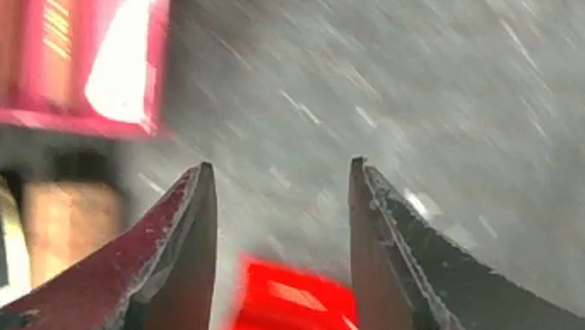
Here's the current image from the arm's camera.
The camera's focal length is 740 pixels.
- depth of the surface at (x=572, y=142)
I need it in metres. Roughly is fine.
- 0.33 metres or so.
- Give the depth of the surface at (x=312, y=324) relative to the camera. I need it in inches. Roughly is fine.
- Looks like 12 inches.
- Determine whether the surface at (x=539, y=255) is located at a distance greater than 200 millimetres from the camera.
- Yes.
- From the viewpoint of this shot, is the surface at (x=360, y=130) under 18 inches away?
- Yes.
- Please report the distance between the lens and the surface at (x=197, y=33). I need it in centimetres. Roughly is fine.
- It's 36 centimetres away.
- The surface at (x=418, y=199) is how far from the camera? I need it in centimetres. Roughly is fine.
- The camera is 33 centimetres from the surface at (x=418, y=199).
